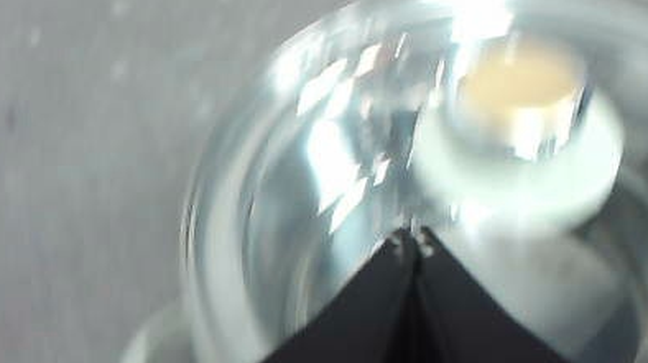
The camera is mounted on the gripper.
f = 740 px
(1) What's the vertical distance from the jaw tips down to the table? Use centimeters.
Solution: I'd estimate 24.8 centimeters.
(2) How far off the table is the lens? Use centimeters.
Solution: It's 36.3 centimeters up.
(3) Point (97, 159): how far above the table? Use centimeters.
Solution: Its height is 0.0 centimeters.
